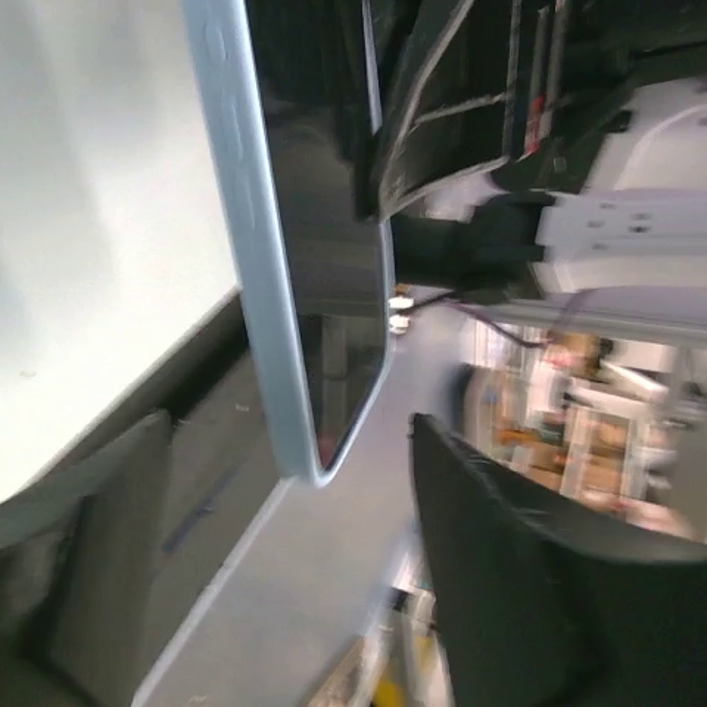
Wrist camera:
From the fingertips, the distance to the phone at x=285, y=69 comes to 0.084 m.
